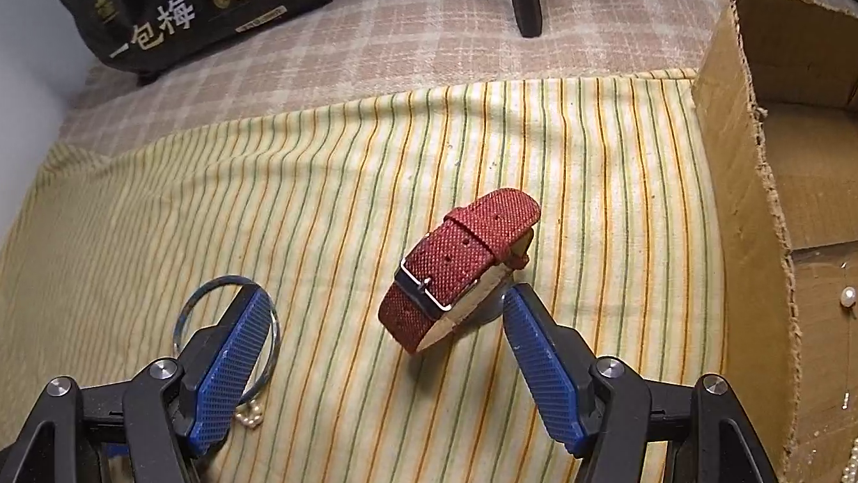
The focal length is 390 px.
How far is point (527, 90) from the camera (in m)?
0.176
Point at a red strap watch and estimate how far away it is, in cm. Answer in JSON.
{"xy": [452, 269], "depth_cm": 10.4}
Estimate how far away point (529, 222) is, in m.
0.113
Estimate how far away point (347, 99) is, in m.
0.222
